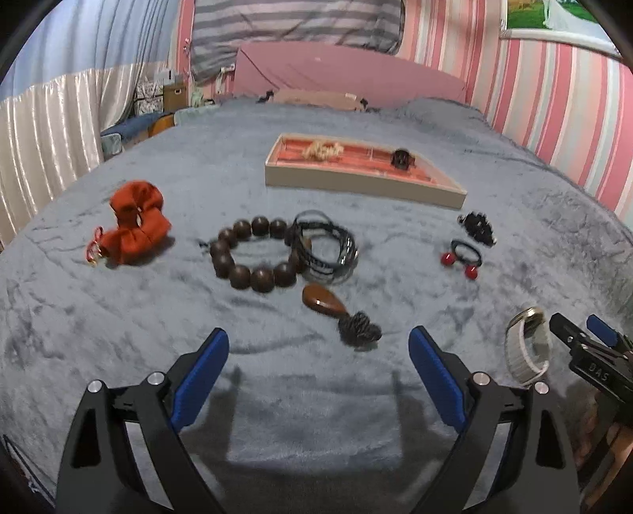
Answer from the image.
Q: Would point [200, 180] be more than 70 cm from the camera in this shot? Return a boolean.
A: false
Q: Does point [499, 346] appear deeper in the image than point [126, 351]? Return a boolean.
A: true
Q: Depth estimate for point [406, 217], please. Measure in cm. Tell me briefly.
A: That's 31.4 cm.
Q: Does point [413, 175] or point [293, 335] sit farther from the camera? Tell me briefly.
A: Point [413, 175], it's more distant.
